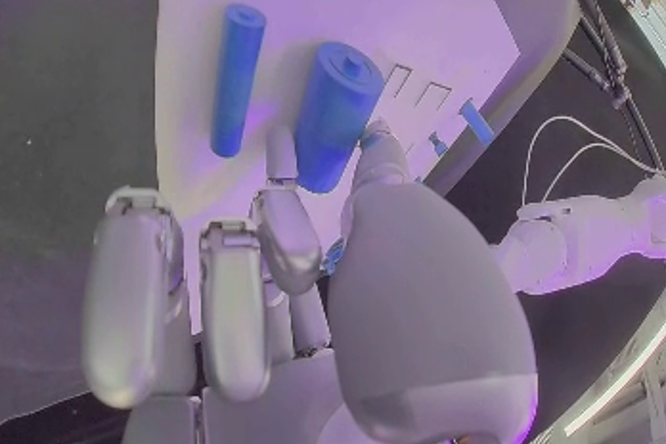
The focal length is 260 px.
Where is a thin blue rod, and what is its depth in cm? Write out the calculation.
Pixel: (236, 79)
Edge pixels: (222, 155), (247, 6)
Apparent span = √((247 − 222)² + (155 − 6)²) = 151 px
Real span ≈ 4.9 cm
Depth = focal length × real span / apparent span = 260 × 4.9 / 151 = 8.4 cm
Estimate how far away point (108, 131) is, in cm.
7.6
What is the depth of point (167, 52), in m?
0.071
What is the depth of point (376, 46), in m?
0.128
